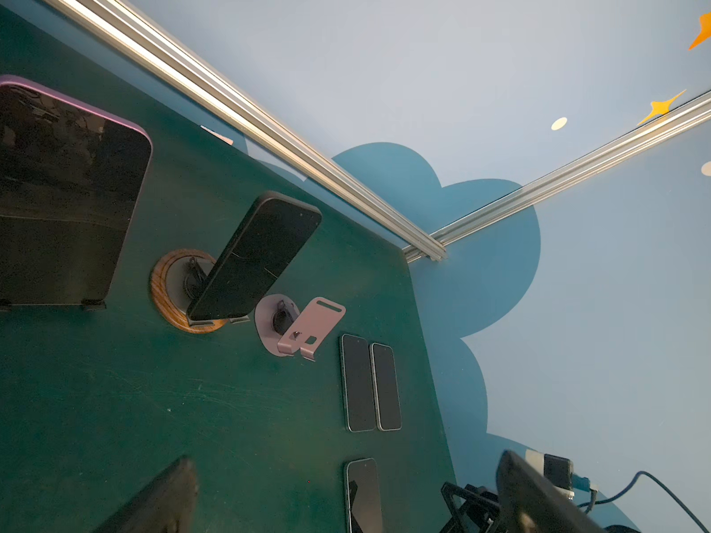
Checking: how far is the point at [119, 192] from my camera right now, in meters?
0.200 m
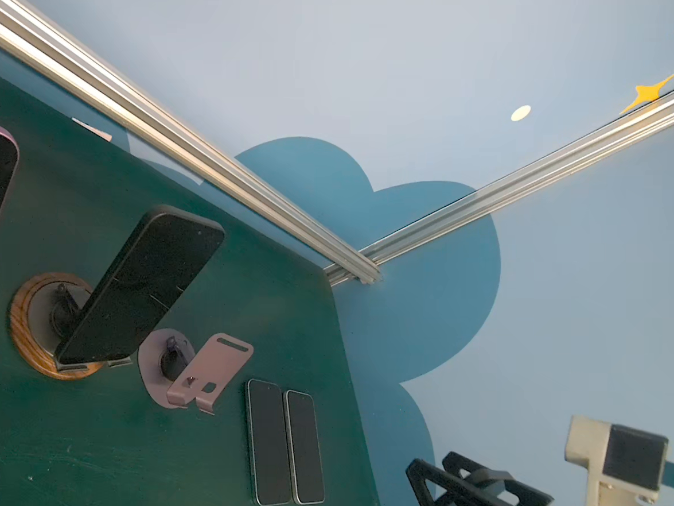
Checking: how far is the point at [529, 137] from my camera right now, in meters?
0.718 m
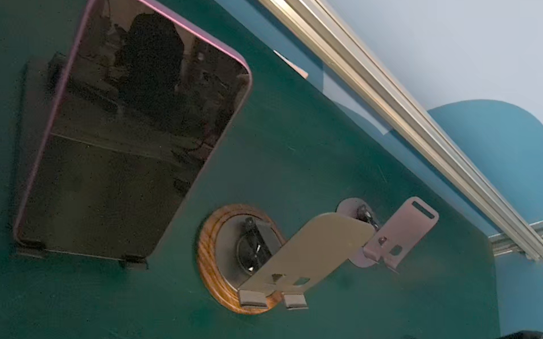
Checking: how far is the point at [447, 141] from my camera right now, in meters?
0.495 m
